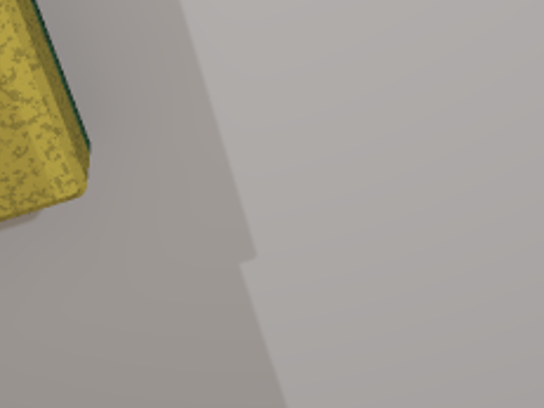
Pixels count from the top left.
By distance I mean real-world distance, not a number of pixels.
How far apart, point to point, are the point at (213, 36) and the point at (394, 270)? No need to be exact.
8 cm

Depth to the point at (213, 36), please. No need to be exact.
18 cm

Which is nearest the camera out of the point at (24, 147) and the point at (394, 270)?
the point at (24, 147)

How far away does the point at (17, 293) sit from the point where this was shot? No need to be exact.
20 cm

